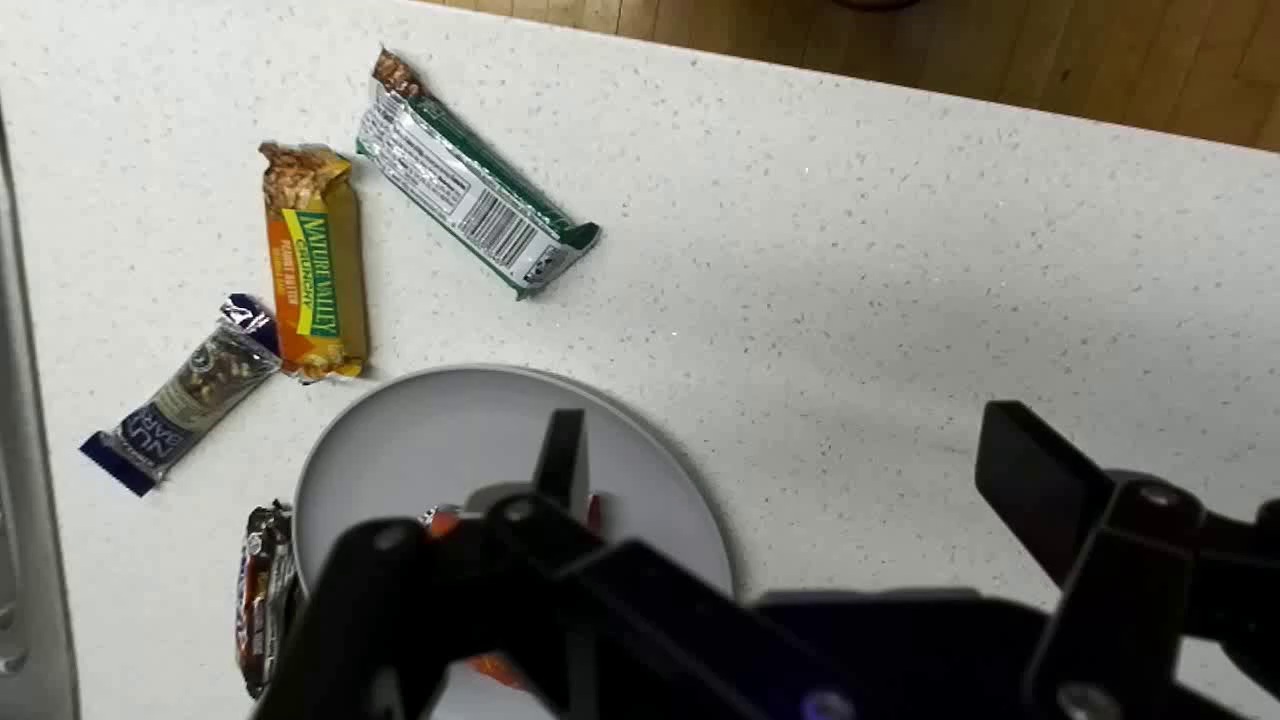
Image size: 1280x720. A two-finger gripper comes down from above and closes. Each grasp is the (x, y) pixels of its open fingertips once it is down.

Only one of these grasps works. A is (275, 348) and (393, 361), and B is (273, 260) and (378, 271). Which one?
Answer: B

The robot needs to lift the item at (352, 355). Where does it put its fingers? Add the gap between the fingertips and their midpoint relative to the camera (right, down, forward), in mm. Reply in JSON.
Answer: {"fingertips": [[255, 268], [401, 306]], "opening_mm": 86, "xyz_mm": [-172, -35, 393]}

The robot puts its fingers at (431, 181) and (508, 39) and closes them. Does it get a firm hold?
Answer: No

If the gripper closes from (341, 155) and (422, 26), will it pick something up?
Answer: No

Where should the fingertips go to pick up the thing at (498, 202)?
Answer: [[436, 230], [504, 131]]

